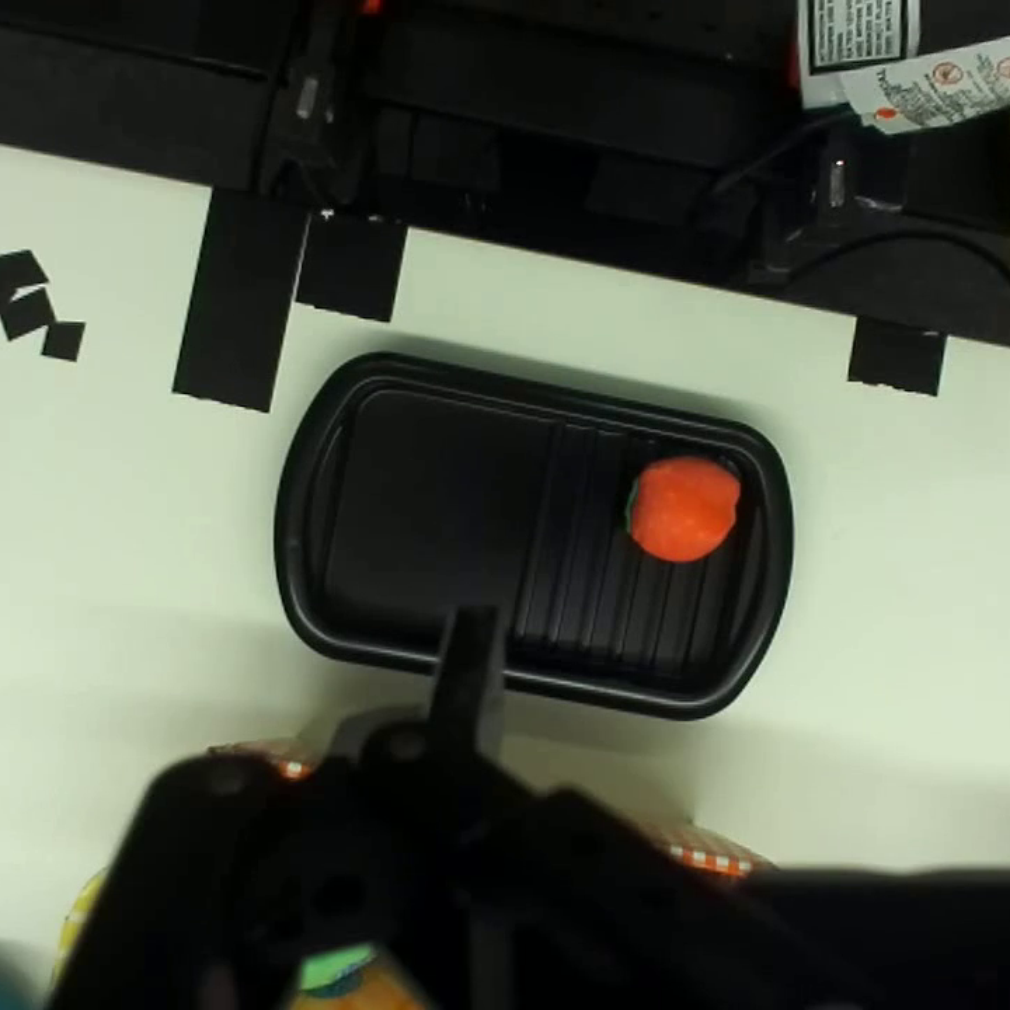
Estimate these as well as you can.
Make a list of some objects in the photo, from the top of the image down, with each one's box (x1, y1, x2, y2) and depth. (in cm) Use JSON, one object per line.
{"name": "black tape piece", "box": [173, 189, 309, 411], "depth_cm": 52.9}
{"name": "black tape piece", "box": [296, 215, 407, 323], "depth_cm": 53.1}
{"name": "black tape piece", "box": [0, 289, 55, 341], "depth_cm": 52.7}
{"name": "black tape piece", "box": [847, 317, 945, 396], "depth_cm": 54.2}
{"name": "black tape piece", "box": [42, 321, 86, 362], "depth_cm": 52.9}
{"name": "black tray", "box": [275, 354, 793, 720], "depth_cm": 53.7}

